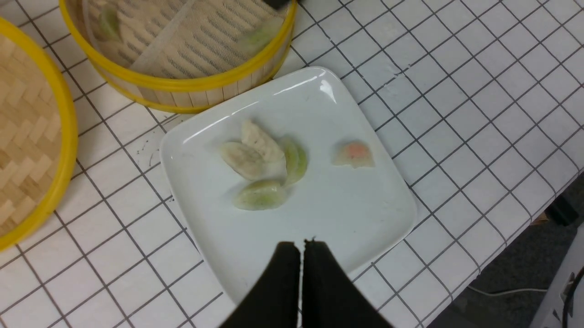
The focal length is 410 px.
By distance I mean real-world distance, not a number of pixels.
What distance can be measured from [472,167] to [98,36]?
0.458 metres

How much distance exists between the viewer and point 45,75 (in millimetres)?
408

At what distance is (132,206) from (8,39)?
0.206m

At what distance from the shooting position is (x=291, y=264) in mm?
98

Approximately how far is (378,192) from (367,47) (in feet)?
0.638

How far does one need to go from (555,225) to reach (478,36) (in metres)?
1.022

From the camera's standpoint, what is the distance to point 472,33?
0.562 metres

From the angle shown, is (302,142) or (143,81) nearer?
(143,81)

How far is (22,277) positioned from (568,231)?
1.460 meters

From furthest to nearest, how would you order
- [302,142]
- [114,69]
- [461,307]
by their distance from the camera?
1. [461,307]
2. [302,142]
3. [114,69]

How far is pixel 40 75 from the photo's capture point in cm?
41.2

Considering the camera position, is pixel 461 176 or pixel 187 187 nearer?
pixel 187 187

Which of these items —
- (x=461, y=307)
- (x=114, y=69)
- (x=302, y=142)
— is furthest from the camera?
(x=461, y=307)

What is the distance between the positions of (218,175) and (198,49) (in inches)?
5.75

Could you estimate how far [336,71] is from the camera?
52.0 cm

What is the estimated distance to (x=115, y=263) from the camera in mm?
431

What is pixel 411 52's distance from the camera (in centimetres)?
54.2

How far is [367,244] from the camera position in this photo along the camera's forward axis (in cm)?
45.9

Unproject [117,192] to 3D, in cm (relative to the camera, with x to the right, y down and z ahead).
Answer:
(-19.1, 2.6, 44.9)

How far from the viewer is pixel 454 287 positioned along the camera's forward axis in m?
0.465

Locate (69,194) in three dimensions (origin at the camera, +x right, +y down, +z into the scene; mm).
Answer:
(-241, 28, 444)

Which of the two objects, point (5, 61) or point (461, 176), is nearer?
point (5, 61)

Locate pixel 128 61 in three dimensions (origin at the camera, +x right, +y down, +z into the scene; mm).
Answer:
(-178, -116, 445)
